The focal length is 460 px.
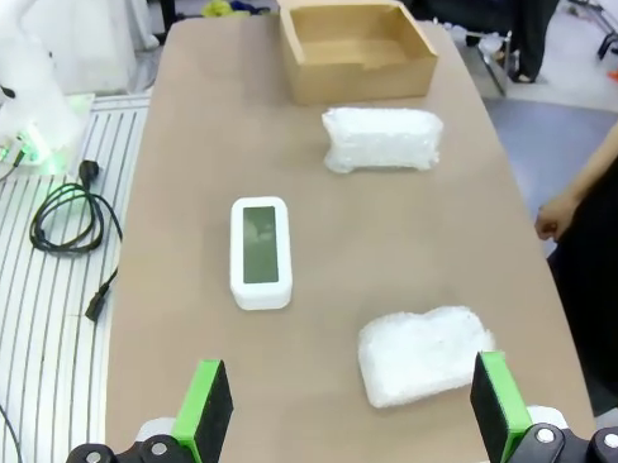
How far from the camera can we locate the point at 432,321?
0.490 m

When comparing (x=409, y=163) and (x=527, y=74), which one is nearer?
(x=409, y=163)

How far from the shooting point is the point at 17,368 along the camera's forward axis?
0.611 m

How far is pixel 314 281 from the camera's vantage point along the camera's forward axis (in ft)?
1.897

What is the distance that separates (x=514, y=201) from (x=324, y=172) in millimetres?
299

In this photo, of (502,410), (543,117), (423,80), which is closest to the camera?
(502,410)

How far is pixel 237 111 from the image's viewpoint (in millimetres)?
741

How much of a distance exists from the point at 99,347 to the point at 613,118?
112.24 inches

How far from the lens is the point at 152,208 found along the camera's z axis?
628 millimetres

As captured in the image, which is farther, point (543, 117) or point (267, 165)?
point (543, 117)

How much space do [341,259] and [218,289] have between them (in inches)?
6.36

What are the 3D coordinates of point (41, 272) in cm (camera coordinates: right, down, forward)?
(-46.3, 6.9, 70.4)

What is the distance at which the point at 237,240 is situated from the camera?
0.552 meters

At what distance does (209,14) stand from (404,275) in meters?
1.929

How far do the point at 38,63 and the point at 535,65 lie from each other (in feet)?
7.854

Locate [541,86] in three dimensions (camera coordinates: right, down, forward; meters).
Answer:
(1.340, -0.855, 2.367)

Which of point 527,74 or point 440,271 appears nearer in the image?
point 440,271

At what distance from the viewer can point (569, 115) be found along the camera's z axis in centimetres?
224.9

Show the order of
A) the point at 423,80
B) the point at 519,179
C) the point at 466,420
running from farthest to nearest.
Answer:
the point at 519,179 → the point at 423,80 → the point at 466,420

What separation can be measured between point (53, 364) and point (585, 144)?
2489 mm

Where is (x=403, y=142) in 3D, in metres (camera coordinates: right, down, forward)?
(0.132, -0.127, 0.636)

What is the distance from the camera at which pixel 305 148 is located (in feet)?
2.302

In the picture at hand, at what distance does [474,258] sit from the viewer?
607mm
